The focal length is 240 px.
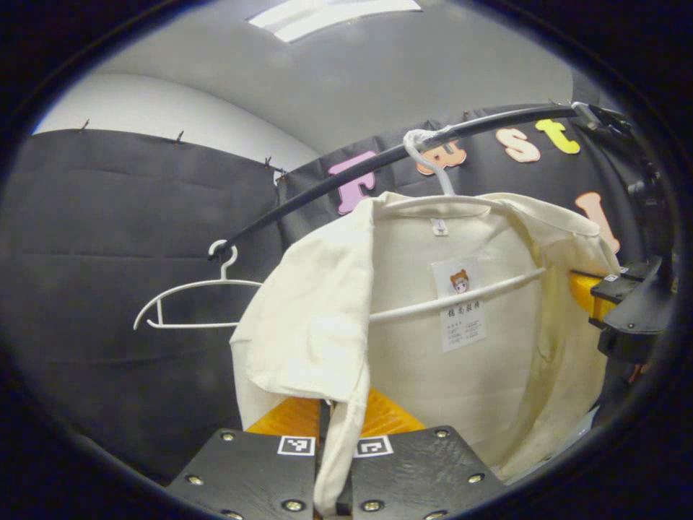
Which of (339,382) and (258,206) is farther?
(258,206)

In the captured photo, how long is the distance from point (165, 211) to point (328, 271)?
3.104ft

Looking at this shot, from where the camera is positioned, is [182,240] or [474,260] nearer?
[474,260]

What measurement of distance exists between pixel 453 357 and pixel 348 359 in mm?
142

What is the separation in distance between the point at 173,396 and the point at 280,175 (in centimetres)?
152.2

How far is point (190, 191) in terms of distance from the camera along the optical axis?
83.7cm

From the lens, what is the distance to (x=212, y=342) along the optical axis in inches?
28.69

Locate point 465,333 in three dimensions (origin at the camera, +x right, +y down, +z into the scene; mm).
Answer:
(116, 79, 191)

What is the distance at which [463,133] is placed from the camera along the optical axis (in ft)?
0.643

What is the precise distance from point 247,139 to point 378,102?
126.2cm

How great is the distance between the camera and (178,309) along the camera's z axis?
0.643 m

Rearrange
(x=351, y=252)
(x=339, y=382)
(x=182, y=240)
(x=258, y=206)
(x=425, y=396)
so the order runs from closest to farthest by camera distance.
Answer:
(x=339, y=382) < (x=351, y=252) < (x=425, y=396) < (x=182, y=240) < (x=258, y=206)

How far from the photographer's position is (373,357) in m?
0.181

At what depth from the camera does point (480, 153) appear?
2.580ft

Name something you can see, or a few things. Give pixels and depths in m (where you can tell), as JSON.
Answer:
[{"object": "cream shirt", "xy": [450, 347], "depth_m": 0.188}, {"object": "black rail", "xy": [334, 184], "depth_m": 0.285}, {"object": "empty hanger", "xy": [190, 308]}]

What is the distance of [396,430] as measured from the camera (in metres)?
0.075

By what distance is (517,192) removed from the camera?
2.272ft

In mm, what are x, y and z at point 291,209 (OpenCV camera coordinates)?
(-81, -86, 328)
